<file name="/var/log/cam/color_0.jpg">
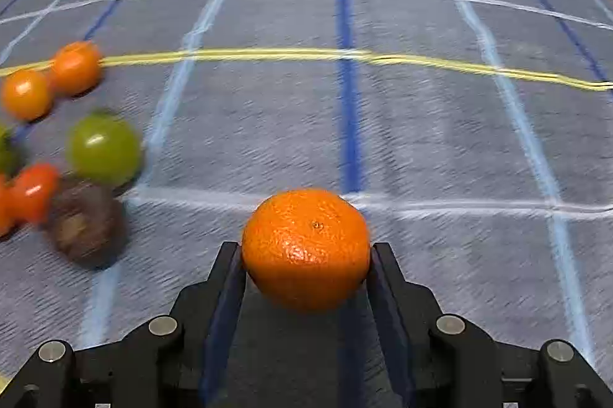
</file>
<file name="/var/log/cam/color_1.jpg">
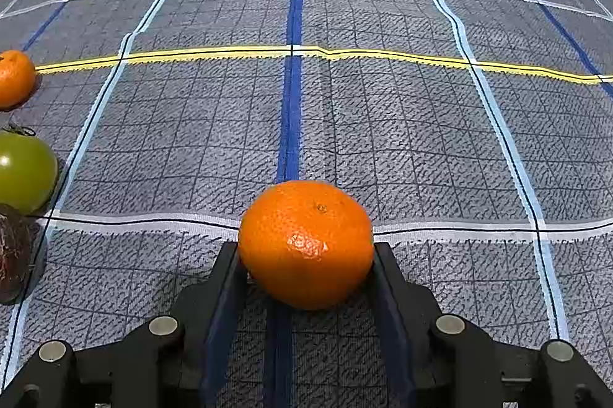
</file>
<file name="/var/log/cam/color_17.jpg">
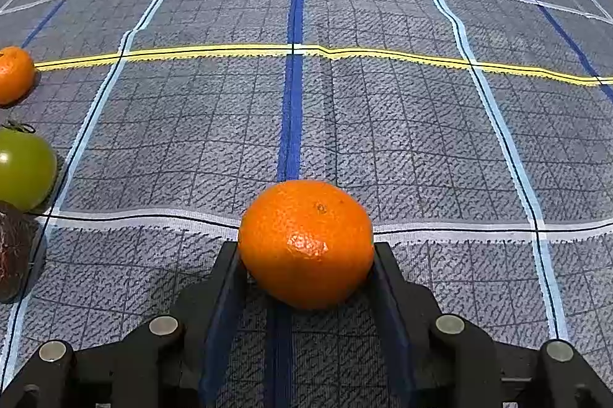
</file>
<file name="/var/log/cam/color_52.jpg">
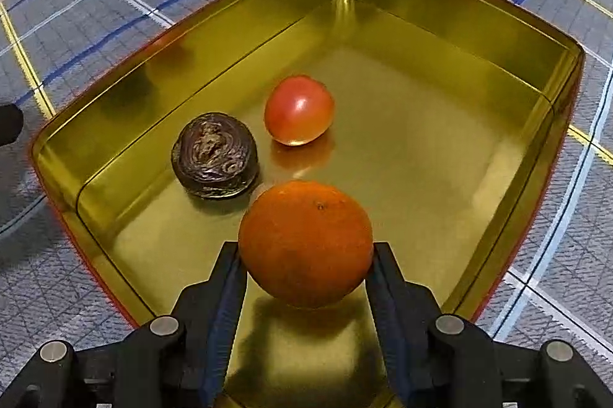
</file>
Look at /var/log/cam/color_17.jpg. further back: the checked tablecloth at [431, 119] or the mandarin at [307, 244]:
The checked tablecloth
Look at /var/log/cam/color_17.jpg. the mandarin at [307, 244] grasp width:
3.9 centimeters
